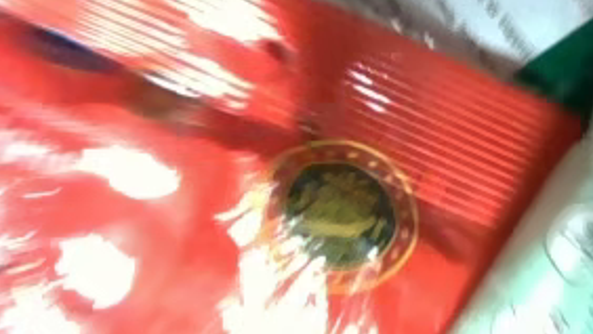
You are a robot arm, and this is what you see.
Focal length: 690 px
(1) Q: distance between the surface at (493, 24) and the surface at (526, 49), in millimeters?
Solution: Approx. 7 mm
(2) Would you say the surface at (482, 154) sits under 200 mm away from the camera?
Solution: Yes
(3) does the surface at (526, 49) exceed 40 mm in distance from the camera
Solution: Yes
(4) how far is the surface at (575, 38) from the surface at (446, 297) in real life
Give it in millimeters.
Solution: Approx. 47 mm
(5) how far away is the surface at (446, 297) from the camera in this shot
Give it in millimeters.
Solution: Approx. 108 mm
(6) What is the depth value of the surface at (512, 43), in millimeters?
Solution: Approx. 106 mm
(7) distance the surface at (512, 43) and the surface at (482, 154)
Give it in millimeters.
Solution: Approx. 20 mm
